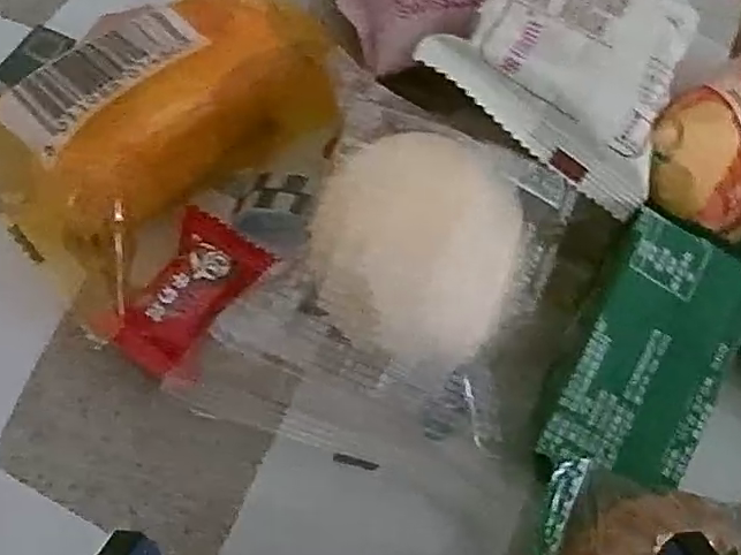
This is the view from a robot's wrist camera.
**If the red snack packet @ (218, 264) were slid straight toward the round bun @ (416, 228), would it move right or left across the image?**
right

**After the wrist spins the camera half a turn around its viewing axis, where would the red snack packet @ (218, 264) be relative to the round bun: left or right?**
right

